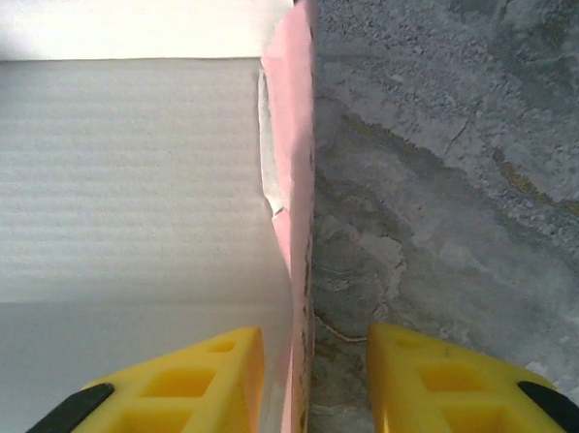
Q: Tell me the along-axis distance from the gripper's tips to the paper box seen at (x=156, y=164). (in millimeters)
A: Roughly 38 millimeters
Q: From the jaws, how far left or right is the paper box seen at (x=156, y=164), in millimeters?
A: Left by 48 millimeters
